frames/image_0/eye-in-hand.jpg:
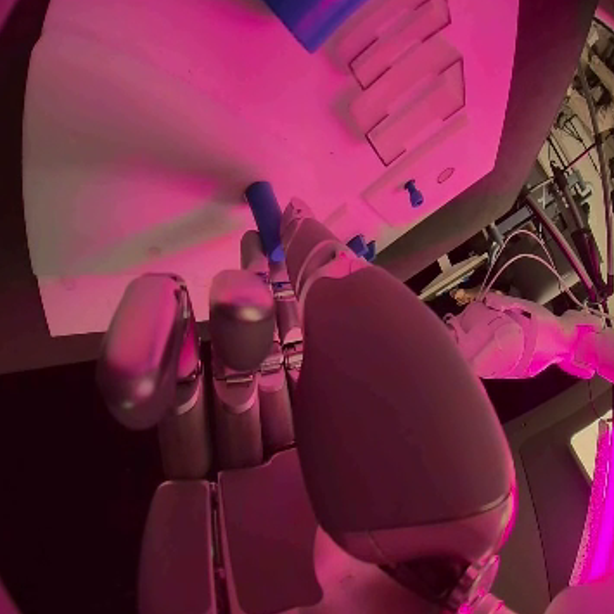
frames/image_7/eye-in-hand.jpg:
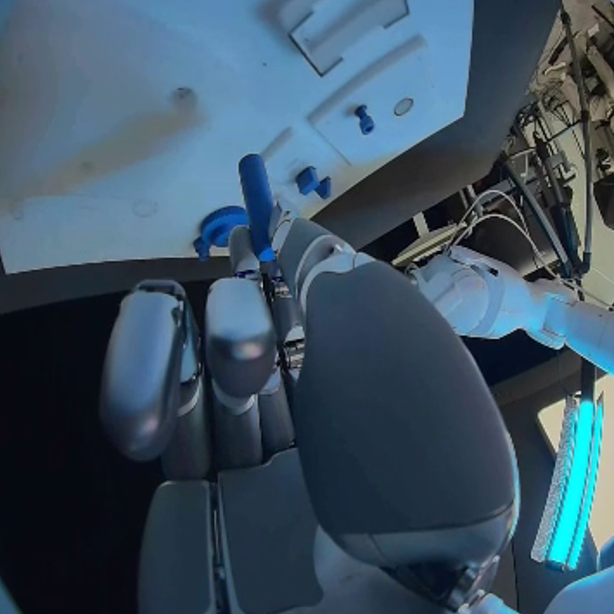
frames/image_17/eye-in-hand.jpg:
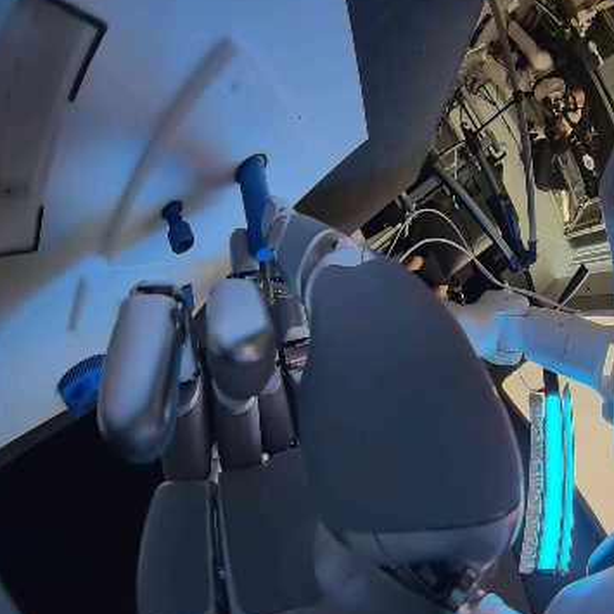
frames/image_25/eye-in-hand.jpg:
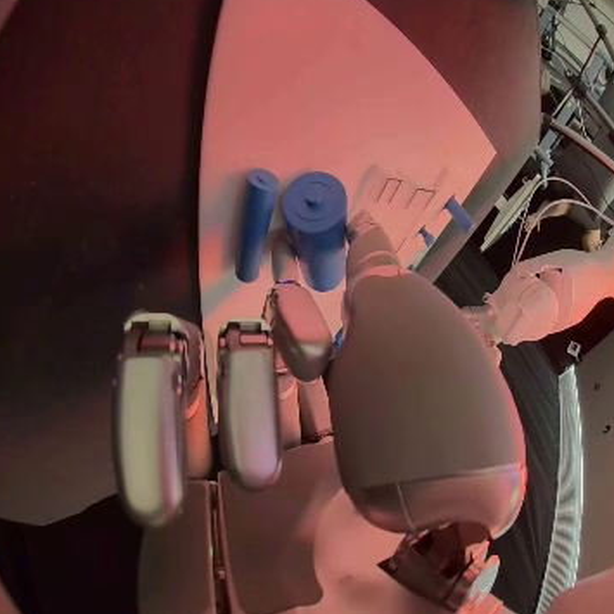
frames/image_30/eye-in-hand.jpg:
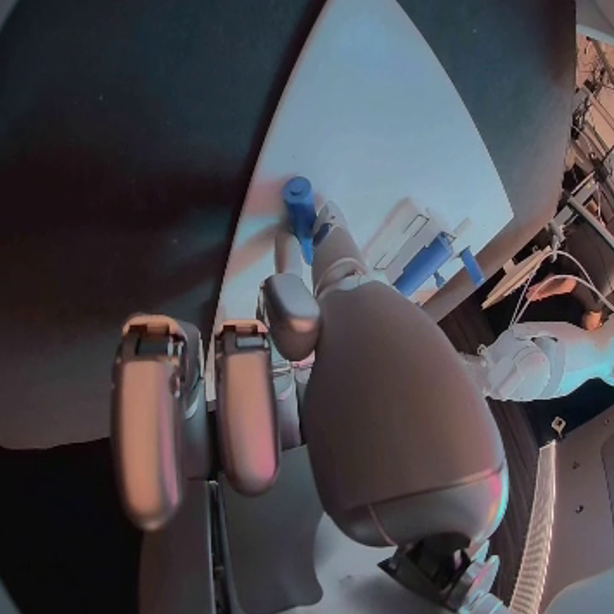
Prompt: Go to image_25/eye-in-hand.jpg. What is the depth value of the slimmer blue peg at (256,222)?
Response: The z-distance from the camera to the slimmer blue peg at (256,222) is 0.100m.

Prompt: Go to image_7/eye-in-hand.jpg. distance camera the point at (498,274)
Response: Along the camera's viewing axis, the point at (498,274) is 0.263m out.

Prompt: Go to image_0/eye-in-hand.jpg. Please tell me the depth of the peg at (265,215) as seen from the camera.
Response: Looking through the camera, the peg at (265,215) is about 0.127m away.

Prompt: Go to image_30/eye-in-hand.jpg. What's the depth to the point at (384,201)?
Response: By my estimate, the point at (384,201) is 0.145m from the camera.

